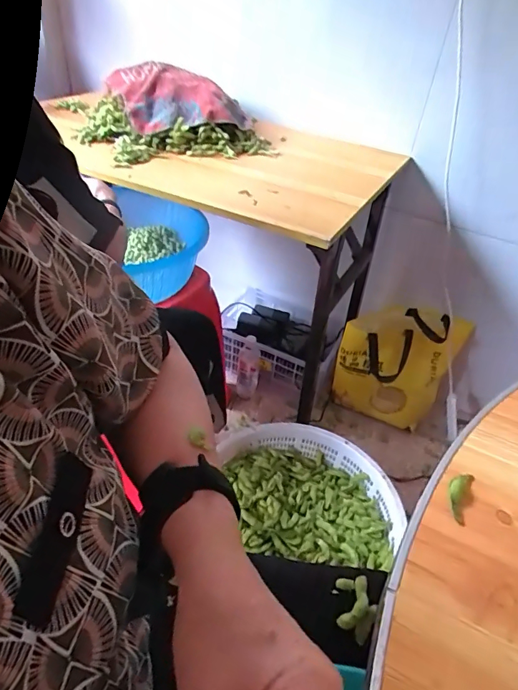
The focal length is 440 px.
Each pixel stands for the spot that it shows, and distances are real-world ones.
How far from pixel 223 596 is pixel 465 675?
0.183 m

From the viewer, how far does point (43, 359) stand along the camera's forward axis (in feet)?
0.741

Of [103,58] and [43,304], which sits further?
[103,58]

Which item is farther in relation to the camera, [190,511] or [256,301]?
[256,301]

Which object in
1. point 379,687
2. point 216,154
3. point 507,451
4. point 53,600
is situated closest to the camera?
point 53,600

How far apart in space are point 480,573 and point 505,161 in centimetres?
137.3

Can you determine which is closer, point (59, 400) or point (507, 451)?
point (59, 400)

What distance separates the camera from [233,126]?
1025mm

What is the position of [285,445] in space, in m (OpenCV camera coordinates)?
(0.062, 0.235, 1.038)

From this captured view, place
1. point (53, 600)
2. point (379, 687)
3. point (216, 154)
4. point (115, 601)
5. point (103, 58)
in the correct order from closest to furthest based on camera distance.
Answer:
point (53, 600), point (115, 601), point (379, 687), point (216, 154), point (103, 58)

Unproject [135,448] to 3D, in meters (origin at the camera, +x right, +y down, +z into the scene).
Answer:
(-0.086, 0.073, 0.308)

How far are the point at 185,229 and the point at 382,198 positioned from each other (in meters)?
0.490

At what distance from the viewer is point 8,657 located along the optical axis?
0.601 ft

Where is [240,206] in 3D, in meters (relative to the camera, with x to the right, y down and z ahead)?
(-0.034, -0.253, 0.810)

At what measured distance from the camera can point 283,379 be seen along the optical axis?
1.387m

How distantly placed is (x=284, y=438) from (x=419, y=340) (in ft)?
1.598

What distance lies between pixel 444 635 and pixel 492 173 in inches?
58.64

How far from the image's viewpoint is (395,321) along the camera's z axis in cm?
127.2

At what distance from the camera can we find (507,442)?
42.6 cm

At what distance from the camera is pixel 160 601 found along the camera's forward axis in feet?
1.352

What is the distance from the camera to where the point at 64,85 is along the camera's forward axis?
144.0 cm

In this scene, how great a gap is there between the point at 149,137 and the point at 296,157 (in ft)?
1.086

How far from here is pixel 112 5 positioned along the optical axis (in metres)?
1.328
